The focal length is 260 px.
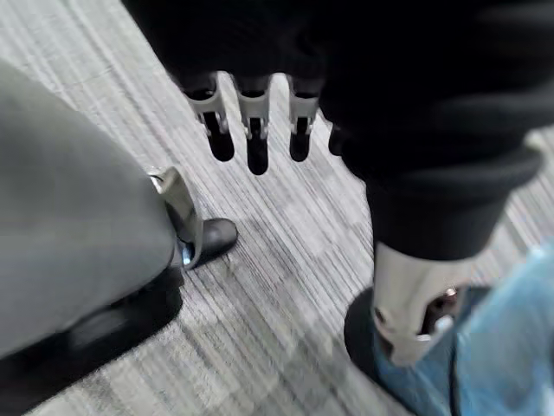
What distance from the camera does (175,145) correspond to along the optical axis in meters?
0.48

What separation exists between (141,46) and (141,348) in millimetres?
547

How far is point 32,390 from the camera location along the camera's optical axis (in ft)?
0.29

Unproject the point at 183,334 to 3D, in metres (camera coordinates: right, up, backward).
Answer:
(-0.169, -0.199, -0.436)

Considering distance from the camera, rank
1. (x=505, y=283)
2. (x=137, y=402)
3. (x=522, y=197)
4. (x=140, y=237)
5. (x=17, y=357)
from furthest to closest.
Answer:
1. (x=522, y=197)
2. (x=137, y=402)
3. (x=505, y=283)
4. (x=140, y=237)
5. (x=17, y=357)

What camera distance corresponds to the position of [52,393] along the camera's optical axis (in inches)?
3.64

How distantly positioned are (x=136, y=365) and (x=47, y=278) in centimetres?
42.8

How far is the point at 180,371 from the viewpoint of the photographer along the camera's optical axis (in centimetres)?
42.8

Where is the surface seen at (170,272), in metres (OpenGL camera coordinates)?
(-0.065, -0.033, -0.150)

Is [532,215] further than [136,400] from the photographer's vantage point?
Yes

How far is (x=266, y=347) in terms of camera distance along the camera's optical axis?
1.526 feet

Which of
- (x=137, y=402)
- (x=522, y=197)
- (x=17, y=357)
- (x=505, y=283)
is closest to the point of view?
(x=17, y=357)

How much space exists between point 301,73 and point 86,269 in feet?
0.33

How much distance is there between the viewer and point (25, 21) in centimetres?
46.5

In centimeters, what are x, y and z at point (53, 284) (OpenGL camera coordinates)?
(-7.5, -2.3, -8.5)

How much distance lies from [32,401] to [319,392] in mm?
490

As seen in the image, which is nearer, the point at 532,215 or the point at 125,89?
the point at 125,89

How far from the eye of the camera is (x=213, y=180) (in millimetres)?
487

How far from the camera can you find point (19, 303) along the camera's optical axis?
7.5cm

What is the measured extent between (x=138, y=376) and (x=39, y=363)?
415mm

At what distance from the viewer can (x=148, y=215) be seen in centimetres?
14.1

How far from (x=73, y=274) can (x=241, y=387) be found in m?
0.45

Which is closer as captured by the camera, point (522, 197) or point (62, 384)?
point (62, 384)
